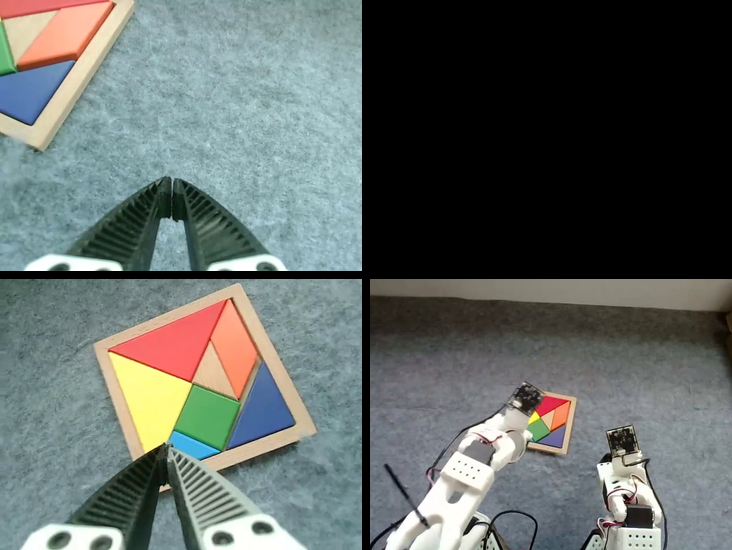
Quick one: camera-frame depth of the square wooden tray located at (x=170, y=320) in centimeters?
19.2
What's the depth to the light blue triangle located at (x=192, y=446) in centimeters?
17.0
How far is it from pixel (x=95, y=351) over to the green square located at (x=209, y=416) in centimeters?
9.9
